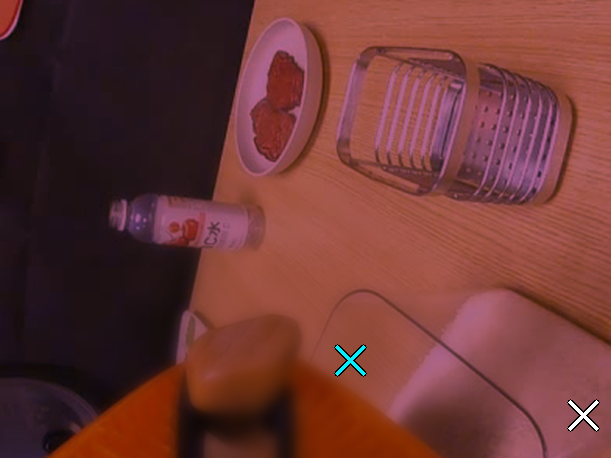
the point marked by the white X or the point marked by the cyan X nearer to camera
the point marked by the white X
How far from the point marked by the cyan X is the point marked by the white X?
23 centimeters
